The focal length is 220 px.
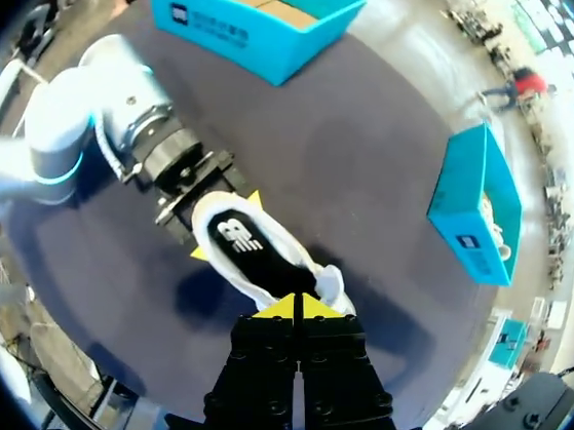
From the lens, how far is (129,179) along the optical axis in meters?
0.22

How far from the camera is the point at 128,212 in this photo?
271 mm

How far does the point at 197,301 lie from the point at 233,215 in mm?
148

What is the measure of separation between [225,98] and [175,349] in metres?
0.43

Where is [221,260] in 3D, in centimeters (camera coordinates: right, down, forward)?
(-7.9, 5.4, 24.6)

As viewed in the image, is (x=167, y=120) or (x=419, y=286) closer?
(x=167, y=120)

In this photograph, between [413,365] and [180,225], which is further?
[413,365]

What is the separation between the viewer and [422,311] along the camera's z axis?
396mm

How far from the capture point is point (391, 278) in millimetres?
377

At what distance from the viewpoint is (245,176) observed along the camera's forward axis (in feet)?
1.06

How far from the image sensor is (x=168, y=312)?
10.81 inches

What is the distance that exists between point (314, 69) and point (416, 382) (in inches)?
32.82

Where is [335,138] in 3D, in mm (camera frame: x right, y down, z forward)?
(86, -140, 368)

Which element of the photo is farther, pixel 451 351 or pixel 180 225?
pixel 451 351

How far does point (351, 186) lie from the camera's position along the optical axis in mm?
368

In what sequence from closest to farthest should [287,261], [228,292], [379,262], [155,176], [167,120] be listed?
[155,176] < [167,120] < [287,261] < [228,292] < [379,262]

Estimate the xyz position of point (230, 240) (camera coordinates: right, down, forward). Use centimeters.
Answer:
(-7.3, 3.3, 27.2)

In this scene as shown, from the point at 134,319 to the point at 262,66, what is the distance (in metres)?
0.47

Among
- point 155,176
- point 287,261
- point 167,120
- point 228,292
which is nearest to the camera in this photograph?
point 155,176

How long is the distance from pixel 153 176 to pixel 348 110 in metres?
0.36

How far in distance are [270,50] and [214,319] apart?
42.6 cm

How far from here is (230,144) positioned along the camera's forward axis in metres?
0.32

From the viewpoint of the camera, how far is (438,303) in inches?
16.29
